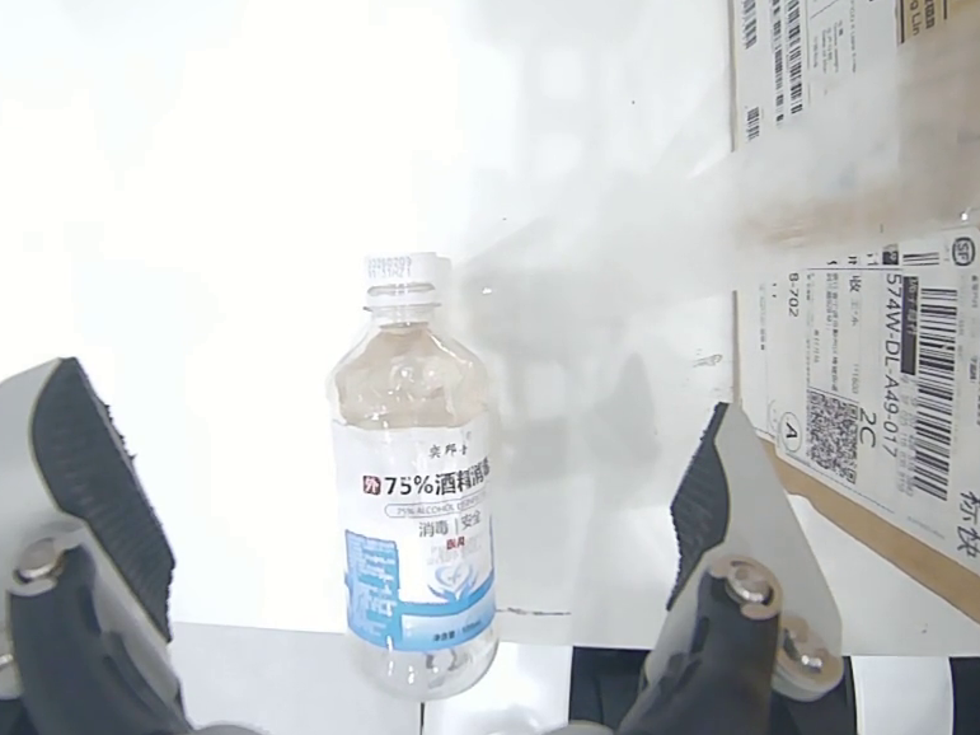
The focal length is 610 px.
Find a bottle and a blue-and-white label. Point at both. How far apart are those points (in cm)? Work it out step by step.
Bottle: pixel (409, 394), depth ≈ 22.8 cm
Blue-and-white label: pixel (415, 511), depth ≈ 23.0 cm
Gap in the image plane ≈ 4.4 cm
Depth gap = 23.0 − 22.8 = 0.2 cm
Distance = √(gap in the image plane² + depth gap²) = √(4.4² + 0.2²) = 4.4 cm
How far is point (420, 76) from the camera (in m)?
0.258
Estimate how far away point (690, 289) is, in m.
0.268
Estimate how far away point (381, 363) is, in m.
0.234
